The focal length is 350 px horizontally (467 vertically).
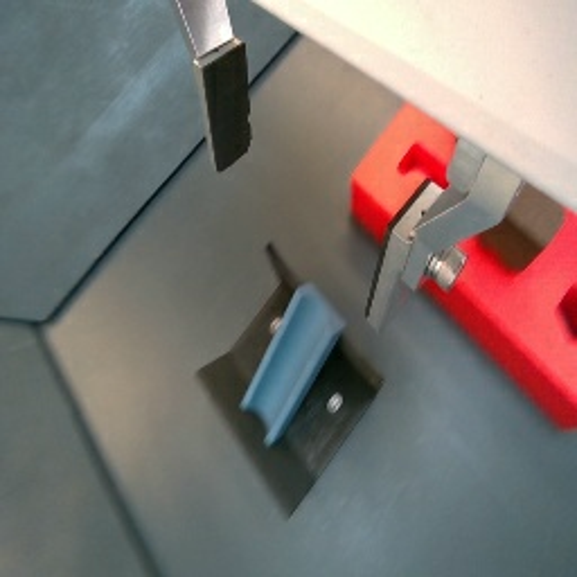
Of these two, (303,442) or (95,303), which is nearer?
(303,442)

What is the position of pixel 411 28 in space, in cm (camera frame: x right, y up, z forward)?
(2.7, 4.1, 7.4)

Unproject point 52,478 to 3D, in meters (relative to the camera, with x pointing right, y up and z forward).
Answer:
(-0.207, -0.129, 0.314)

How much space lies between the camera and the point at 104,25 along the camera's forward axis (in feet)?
1.167

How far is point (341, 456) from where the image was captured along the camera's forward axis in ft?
1.006

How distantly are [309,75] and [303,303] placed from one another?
24.2 cm

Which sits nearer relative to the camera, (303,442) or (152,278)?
(303,442)

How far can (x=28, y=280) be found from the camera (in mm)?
375

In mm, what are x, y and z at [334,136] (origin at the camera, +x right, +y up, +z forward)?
(58, 125, 384)

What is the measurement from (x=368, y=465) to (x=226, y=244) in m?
0.214

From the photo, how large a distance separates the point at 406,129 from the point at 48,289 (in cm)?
39.0

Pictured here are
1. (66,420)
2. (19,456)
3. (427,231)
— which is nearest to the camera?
(427,231)

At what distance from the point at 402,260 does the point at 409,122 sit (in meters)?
0.238

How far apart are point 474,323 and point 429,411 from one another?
0.068 meters

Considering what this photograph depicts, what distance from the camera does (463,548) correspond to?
0.902ft

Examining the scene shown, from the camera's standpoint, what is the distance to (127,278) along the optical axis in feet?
1.272

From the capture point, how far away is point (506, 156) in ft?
0.230

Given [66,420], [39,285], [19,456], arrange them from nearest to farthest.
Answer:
[19,456]
[66,420]
[39,285]

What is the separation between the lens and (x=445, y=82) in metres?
0.072

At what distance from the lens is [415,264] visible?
0.372 ft

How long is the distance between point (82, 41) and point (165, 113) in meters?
0.091

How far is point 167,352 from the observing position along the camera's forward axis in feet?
1.176

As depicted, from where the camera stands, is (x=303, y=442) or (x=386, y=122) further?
(x=386, y=122)
